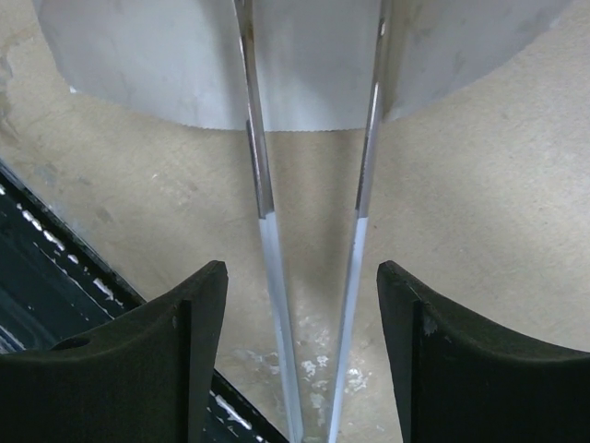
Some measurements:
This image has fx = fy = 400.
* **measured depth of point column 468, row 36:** 6.9 in
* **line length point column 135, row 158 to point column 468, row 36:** 6.6 in
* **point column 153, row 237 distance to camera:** 8.1 in
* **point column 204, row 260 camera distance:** 8.1 in
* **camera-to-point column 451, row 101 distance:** 7.2 in
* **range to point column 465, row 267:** 7.6 in
